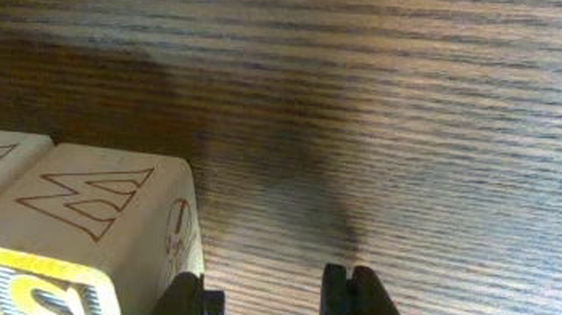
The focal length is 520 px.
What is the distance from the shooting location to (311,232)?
0.102 meters

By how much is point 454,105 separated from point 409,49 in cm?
1.1

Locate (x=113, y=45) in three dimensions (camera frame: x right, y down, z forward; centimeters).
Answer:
(-3.0, -2.0, 9.0)

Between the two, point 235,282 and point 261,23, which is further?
point 235,282

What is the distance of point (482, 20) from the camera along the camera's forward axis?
74 mm

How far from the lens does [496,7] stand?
0.237 ft

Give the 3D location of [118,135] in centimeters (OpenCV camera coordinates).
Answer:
(-3.2, -0.4, 10.1)

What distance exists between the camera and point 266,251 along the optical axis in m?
0.108

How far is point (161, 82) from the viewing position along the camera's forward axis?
0.092 metres

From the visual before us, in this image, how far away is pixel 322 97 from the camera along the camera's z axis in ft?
0.282

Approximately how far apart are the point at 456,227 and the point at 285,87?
1.49 inches

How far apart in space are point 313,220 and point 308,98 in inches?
1.01

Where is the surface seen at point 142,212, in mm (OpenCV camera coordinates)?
(-23, 9, 86)

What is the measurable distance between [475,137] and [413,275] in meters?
0.031

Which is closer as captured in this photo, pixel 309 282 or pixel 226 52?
pixel 226 52

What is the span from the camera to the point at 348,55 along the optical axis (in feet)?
0.266

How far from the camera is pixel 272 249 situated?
10.7 cm

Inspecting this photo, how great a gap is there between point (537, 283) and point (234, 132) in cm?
5.8

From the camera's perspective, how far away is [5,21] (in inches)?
3.68

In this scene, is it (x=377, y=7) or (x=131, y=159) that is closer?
(x=377, y=7)

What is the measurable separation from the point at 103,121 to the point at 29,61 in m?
0.018
